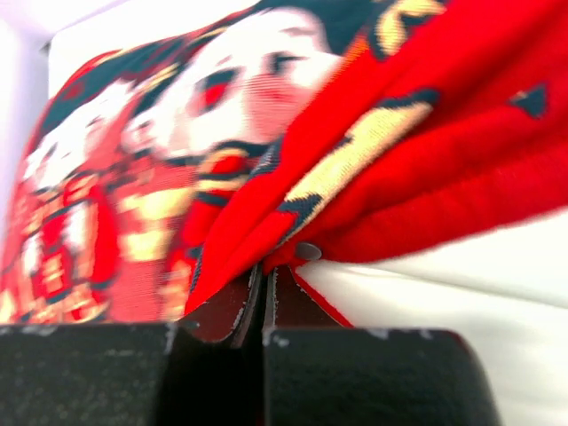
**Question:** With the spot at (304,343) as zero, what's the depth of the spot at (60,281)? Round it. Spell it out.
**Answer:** six inches

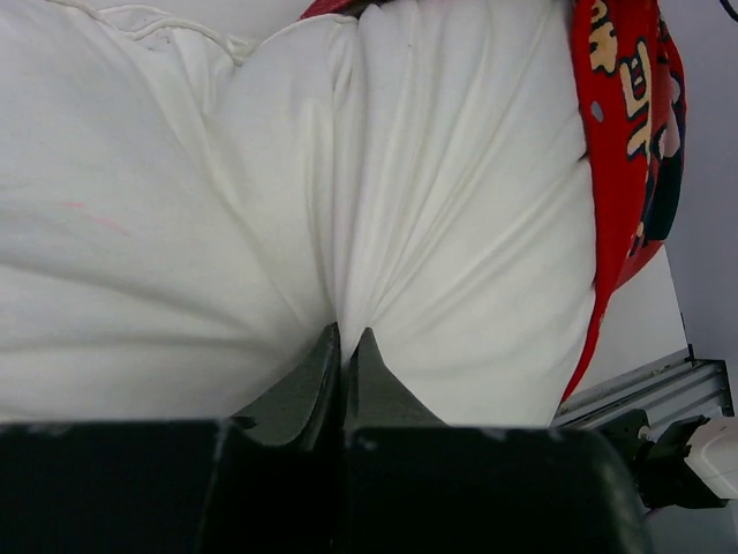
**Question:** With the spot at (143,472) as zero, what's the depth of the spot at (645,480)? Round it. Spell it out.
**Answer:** eighteen inches

